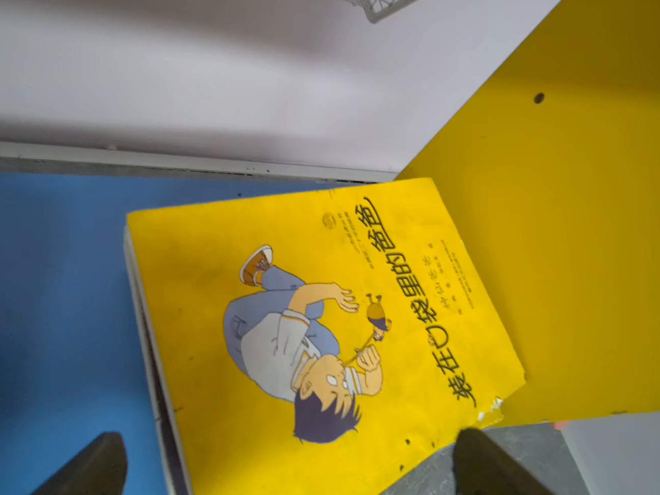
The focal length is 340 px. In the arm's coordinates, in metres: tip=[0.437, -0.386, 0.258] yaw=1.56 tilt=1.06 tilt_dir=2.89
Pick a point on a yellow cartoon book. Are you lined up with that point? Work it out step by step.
Yellow cartoon book: at (329, 352)
Where the gripper would land if lowered straight down: (227, 460)
Gap right in the picture ≈ 0.048 m
Gap up in the picture ≈ 0.044 m
Picture right, in the arm's axes = (cos(yaw), sin(yaw)) = (cos(1.56), sin(1.56)) = (0.011, 1.000)
Picture up, in the arm's axes = (-sin(yaw), cos(yaw)) = (-1.000, 0.011)
Move = gap right · picture right + gap up · picture up = 0.048 · (0.011, 1.000) + 0.044 · (-1.000, 0.011) = (-0.043, 0.048) m
New position = tip + move = (0.437, -0.386) + (-0.043, 0.048) = (0.394, -0.338) m
Distance to move = √((-0.043)² + 0.048²) = 0.064 m
Lined up (within 0.02 m)? 0.064 ≥ 0.02, so no
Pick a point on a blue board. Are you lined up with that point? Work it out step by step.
Blue board: at (45, 369)
Where the gripper would land if lowered straight down: (227, 460)
Gap right in the picture ≈ -0.080 m
Gap up in the picture ≈ 0.037 m
Picture right, in the arm's axes = (cos(yaw), sin(yaw)) = (cos(1.56), sin(1.56)) = (0.011, 1.000)
Picture up, in the arm's axes = (-sin(yaw), cos(yaw)) = (-1.000, 0.011)
Move = gap right · picture right + gap up · picture up = -0.080 · (0.011, 1.000) + 0.037 · (-1.000, 0.011) = (-0.038, -0.080) m
New position = tip + move = (0.437, -0.386) + (-0.038, -0.080) = (0.399, -0.466) m
Distance to move = √((-0.038)² + (-0.080)²) = 0.089 m
Lined up (within 0.02 m)? 0.089 ≥ 0.02, so no
